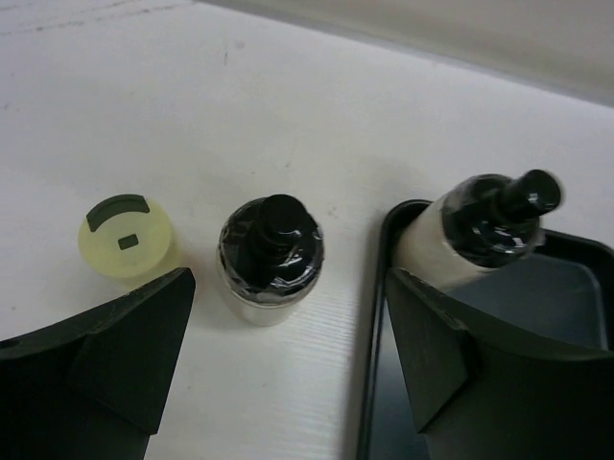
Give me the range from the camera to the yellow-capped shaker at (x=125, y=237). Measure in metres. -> The yellow-capped shaker at (x=125, y=237) has a depth from the camera of 0.193 m.
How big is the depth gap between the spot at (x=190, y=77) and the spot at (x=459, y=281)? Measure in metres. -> The range offset of the spot at (x=190, y=77) beyond the spot at (x=459, y=281) is 0.086 m.
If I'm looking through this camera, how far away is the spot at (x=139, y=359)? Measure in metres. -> The camera is separated from the spot at (x=139, y=359) by 0.104 m.
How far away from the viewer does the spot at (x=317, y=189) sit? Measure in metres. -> The spot at (x=317, y=189) lies at roughly 0.340 m from the camera.
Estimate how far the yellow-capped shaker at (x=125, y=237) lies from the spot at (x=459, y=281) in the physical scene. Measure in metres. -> A string stretched from the spot at (x=459, y=281) to the yellow-capped shaker at (x=125, y=237) would measure 0.226 m.
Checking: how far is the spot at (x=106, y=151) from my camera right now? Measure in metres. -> The depth at the spot at (x=106, y=151) is 0.322 m.
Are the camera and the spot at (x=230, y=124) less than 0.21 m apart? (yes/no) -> no
